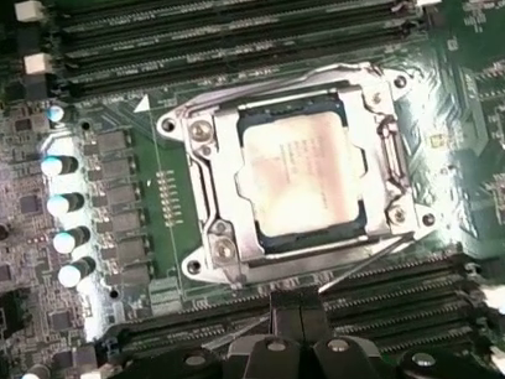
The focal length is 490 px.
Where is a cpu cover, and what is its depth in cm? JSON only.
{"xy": [212, 187], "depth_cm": 18.8}
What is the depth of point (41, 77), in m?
0.18
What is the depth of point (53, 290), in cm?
18.7
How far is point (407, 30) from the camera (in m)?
0.19
